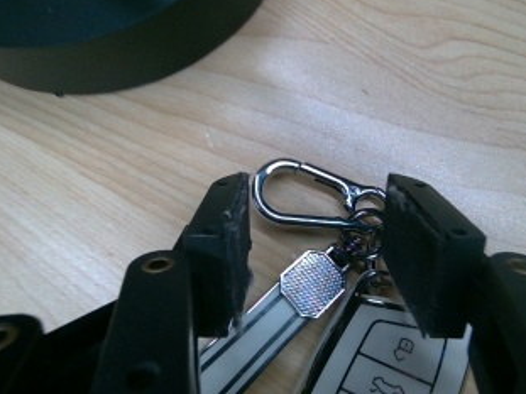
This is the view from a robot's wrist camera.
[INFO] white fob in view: yes
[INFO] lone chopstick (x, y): lone chopstick not visible
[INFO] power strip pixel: not found
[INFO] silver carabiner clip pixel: (306, 168)
